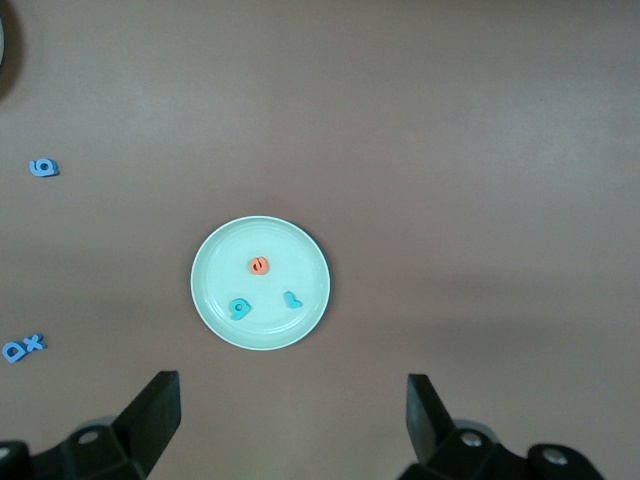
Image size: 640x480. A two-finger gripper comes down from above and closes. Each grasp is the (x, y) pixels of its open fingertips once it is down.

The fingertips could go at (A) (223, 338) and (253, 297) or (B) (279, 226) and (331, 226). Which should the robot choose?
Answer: A

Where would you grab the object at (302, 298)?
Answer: [[281, 297], [332, 297]]

